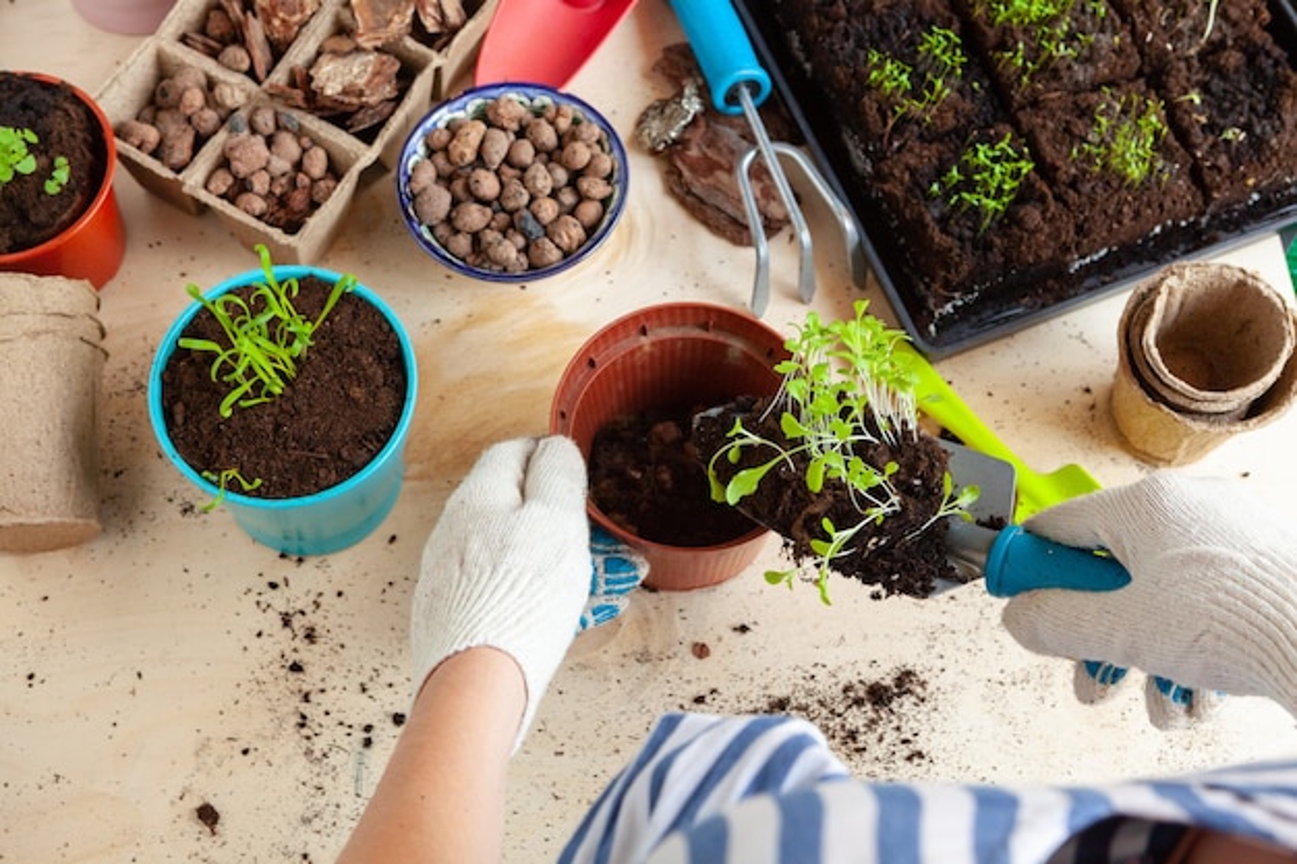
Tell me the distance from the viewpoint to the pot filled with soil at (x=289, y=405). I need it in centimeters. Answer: 89.4
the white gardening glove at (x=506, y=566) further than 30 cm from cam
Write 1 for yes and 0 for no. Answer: 1
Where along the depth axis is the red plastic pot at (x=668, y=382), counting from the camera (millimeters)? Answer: 960
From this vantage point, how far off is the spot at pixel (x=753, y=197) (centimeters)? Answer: 101.6
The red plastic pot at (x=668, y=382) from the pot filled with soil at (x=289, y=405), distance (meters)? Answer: 0.201
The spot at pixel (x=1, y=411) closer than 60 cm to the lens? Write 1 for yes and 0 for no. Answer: 0
